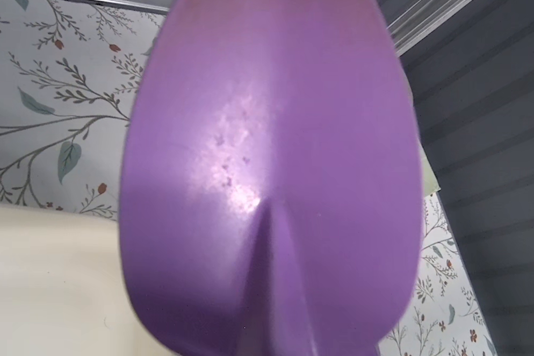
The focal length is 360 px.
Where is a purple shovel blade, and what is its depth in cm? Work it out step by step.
Location: (272, 182)
Opposite edges: (124, 159), (418, 159)
Span in the image = 418 − 124 = 294 px
True span ≈ 6.1 cm
Distance from the camera = focal length × true span ÷ span in the image = 360 × 6.1 ÷ 294 = 7.5 cm
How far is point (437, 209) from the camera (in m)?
0.538
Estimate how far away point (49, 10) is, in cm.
29.8
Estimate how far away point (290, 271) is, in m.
0.076
